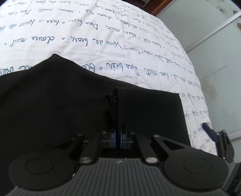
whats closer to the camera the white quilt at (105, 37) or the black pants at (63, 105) black pants
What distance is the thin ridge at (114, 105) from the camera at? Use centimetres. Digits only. 15.2
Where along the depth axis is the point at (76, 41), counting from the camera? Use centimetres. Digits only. 18.1
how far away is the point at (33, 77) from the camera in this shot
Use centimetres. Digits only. 11.1
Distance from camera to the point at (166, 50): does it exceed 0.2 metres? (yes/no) yes
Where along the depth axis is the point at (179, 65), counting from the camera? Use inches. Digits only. 15.1
